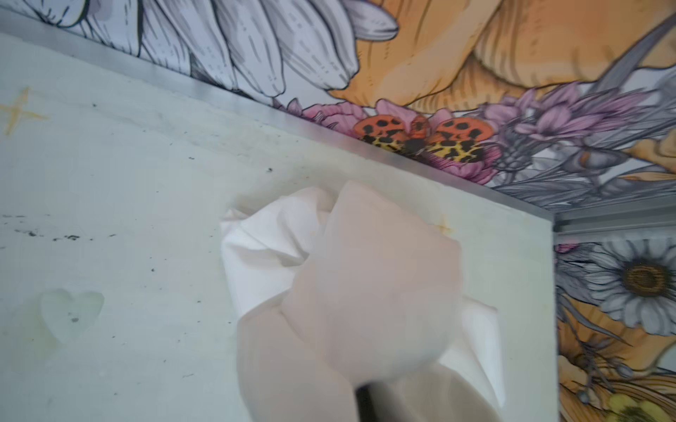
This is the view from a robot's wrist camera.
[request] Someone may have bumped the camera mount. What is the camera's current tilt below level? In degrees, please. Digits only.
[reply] 66
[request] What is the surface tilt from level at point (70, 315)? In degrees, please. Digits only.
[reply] 0
